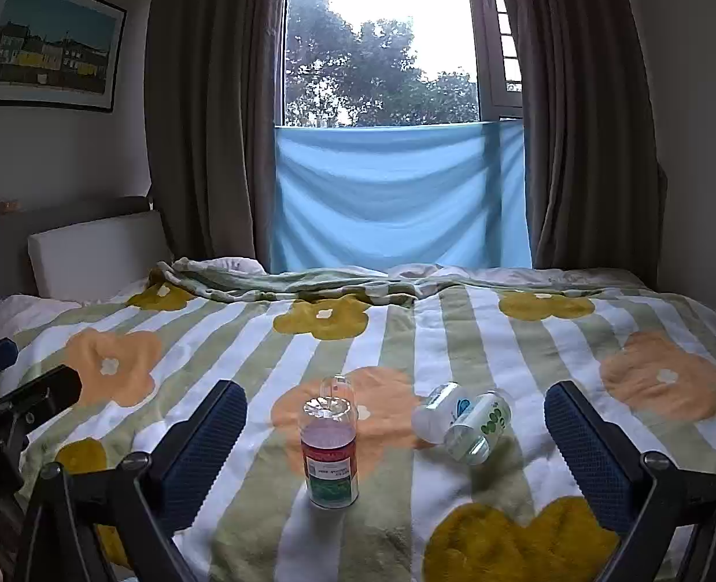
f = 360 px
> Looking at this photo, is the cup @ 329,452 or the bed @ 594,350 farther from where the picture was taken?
The bed is the farther one.
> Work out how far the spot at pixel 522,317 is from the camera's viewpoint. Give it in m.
I'd say 0.731 m.
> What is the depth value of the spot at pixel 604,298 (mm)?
The spot at pixel 604,298 sits about 745 mm away.
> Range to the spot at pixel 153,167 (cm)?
Somewhere near 129.6 cm.
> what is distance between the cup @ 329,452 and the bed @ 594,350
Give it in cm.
Roughly 54.1 cm.
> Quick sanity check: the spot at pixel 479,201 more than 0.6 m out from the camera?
yes
